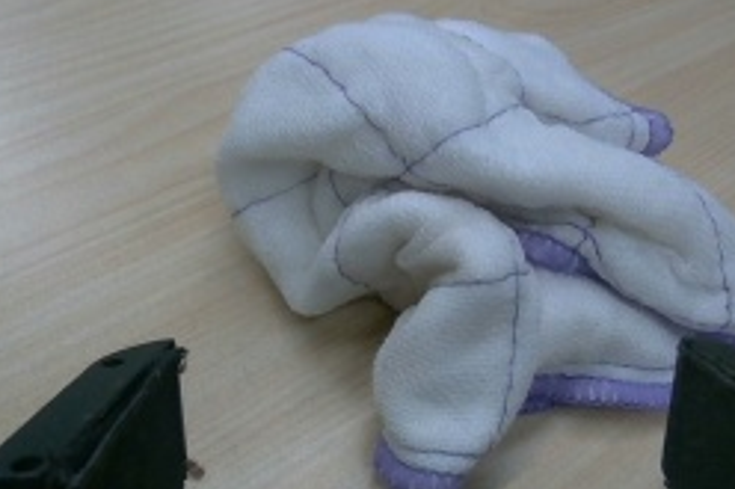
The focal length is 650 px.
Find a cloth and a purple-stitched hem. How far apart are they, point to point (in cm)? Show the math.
Cloth: pixel (443, 182), depth ≈ 13.3 cm
Purple-stitched hem: pixel (425, 487), depth ≈ 12.8 cm
Difference in the image plane ≈ 6.2 cm
Depth difference = 13.3 − 12.8 = 0.5 cm
Distance = √(difference in the image plane² + depth difference²) = √(6.2² + 0.5²) = 6.2 cm
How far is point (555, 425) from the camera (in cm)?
15.0
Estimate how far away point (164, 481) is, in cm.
8.8
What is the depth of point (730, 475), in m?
0.08
